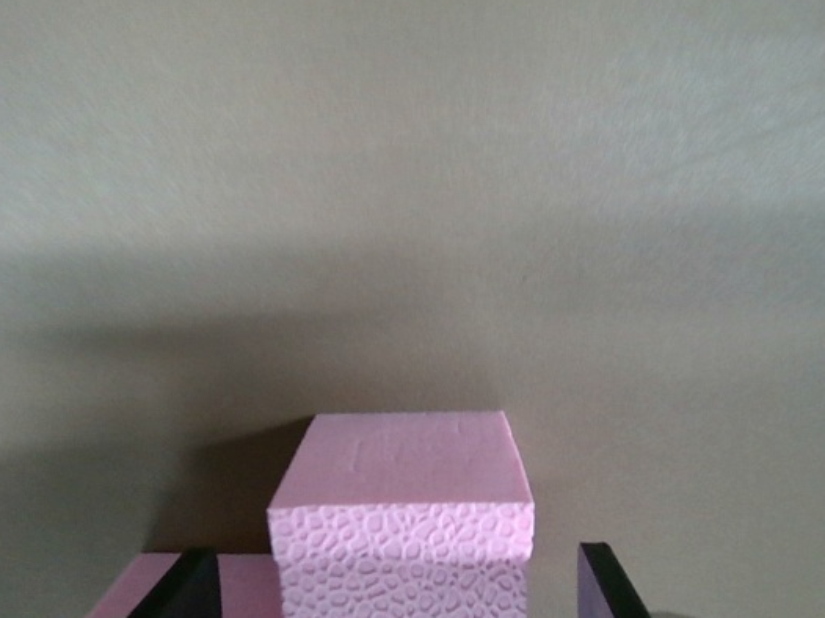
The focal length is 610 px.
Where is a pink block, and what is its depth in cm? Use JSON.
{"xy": [402, 512], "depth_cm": 13.2}
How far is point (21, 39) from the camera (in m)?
0.172
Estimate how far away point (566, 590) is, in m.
0.207
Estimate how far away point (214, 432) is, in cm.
19.5
